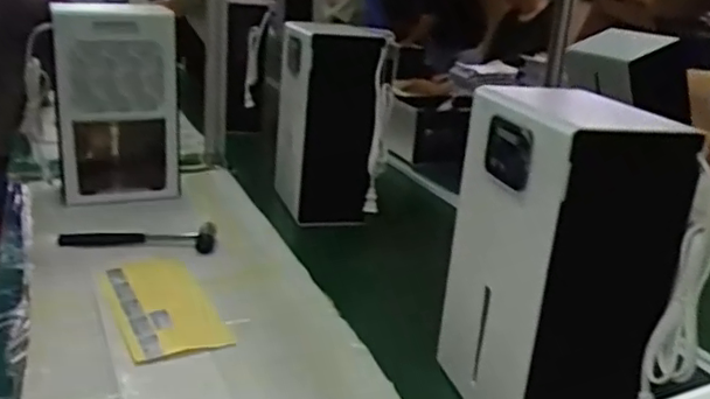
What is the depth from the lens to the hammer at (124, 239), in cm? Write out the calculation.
Opposite edges: (58, 238), (215, 238)
Actual size across the view ≈ 25.5 cm
Size in the image = 215 - 58 = 157 px
Focal length ≈ 720 px
Distance = focal length × actual size / size in the image = 720 × 25.5 / 157 = 116.9 cm
